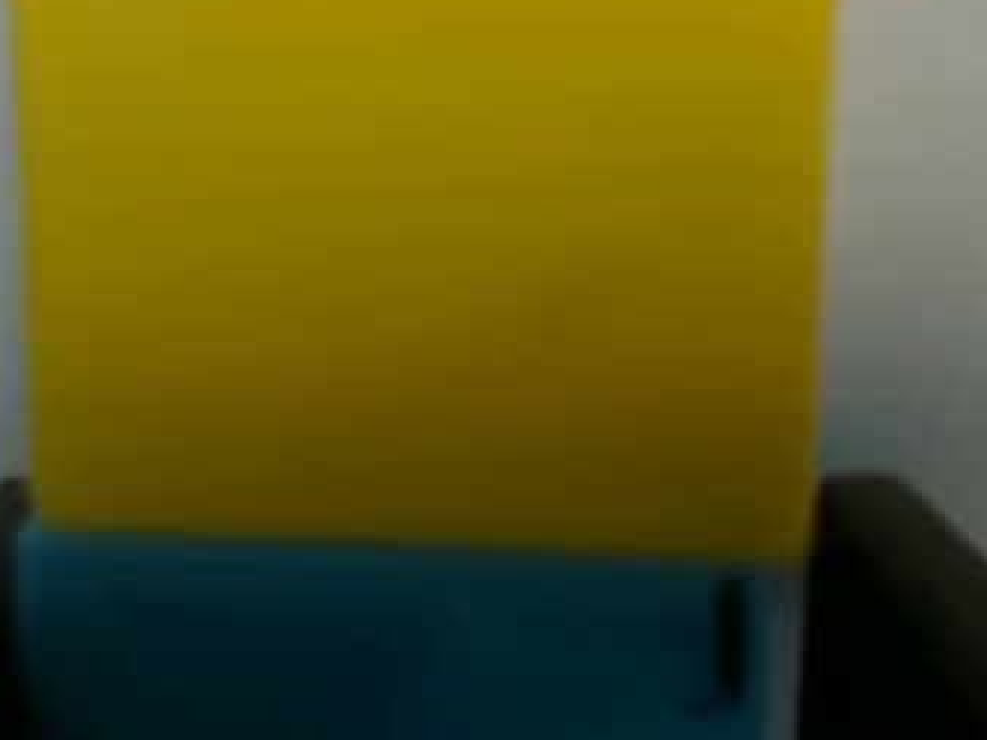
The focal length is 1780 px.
Relative move from jaws to the yellow cube at (420,138)? Roughly is fine. Don't use digits.
=> left: two millimetres, up: thirty-eight millimetres, back: nine millimetres
How far am I from the teal cube at (376,670), measured at the fingertips? Roughly is fine. Don't use digits.
=> twenty-one millimetres
